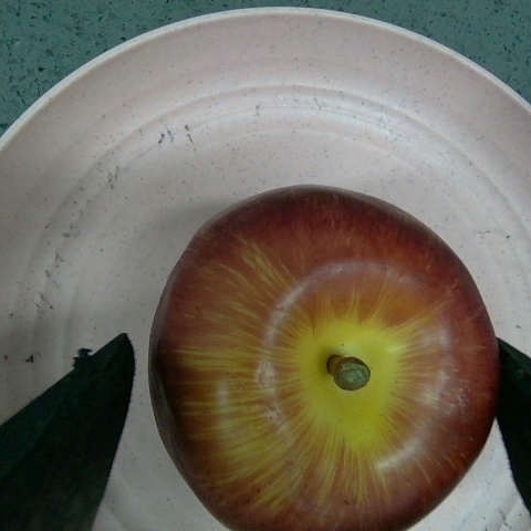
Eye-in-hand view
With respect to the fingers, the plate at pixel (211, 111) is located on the left.
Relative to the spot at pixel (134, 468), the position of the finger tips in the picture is higher.
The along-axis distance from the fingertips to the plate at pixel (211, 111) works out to 0.084 metres.
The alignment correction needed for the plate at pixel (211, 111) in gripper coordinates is 0.028 metres to the left and 0.038 metres up.
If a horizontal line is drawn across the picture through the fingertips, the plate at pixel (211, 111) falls above it.
